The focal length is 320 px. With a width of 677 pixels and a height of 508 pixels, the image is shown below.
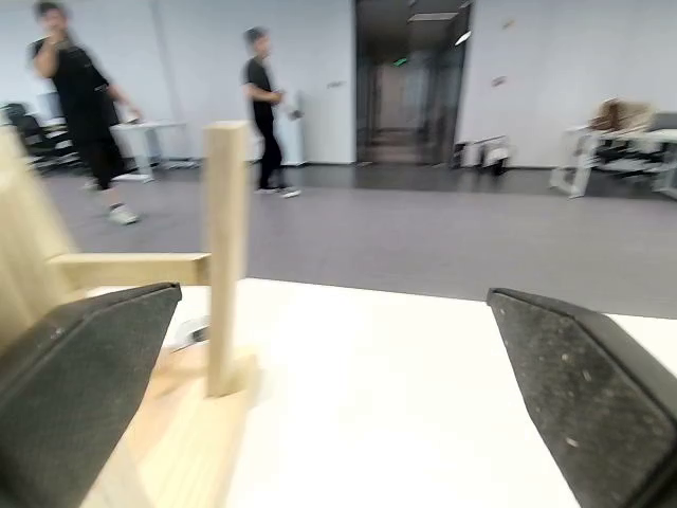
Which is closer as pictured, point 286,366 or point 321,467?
point 321,467

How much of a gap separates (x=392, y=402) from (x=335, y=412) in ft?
0.18

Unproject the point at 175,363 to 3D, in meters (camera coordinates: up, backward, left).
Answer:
(-0.095, -0.336, 0.169)

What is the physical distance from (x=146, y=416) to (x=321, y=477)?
15.8 centimetres

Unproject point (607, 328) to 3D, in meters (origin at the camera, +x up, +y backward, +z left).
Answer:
(-0.011, -0.062, -0.052)

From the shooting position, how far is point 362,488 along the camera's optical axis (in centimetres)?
22.6

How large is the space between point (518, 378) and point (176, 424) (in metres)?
0.27

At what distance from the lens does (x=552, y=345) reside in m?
0.07

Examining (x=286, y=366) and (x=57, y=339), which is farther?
(x=286, y=366)

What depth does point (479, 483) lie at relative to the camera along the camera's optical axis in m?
0.23

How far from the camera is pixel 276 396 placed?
300mm

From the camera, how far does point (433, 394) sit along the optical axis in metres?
0.31

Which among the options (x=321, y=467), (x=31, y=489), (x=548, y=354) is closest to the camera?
(x=31, y=489)

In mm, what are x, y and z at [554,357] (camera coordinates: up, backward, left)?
(-18, -69, -47)

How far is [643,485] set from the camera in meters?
0.05

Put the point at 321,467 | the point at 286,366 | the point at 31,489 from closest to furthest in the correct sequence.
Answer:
the point at 31,489 → the point at 321,467 → the point at 286,366

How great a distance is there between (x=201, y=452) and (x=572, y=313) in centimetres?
26.6

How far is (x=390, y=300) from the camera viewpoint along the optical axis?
1.495 ft

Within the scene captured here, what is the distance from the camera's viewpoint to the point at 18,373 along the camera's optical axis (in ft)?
0.16

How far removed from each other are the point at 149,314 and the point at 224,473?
197mm

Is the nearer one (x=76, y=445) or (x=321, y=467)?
(x=76, y=445)

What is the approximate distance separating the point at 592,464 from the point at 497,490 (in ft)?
0.71

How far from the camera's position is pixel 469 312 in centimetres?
42.8
